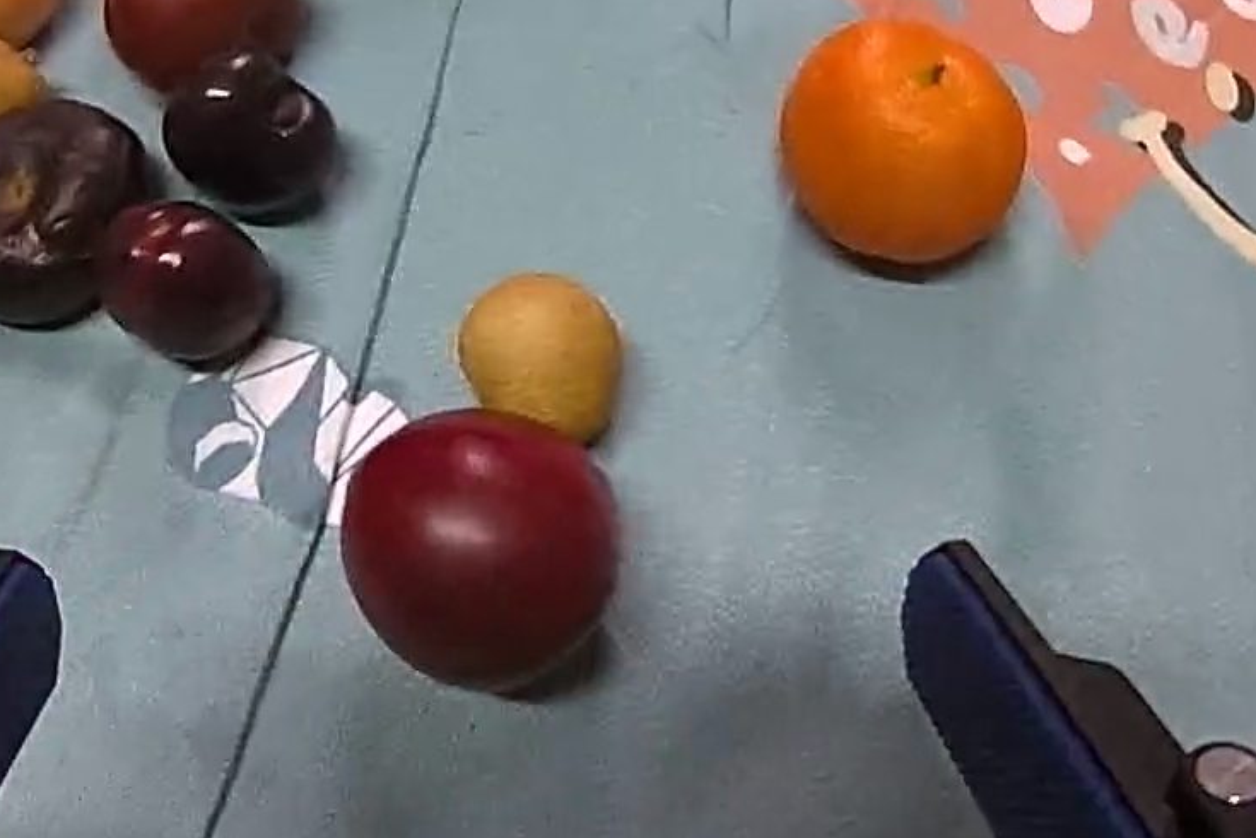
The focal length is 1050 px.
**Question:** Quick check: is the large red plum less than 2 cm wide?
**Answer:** no

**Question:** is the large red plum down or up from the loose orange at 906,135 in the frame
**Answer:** down

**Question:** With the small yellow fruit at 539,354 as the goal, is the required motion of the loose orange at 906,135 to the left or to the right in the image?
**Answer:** left

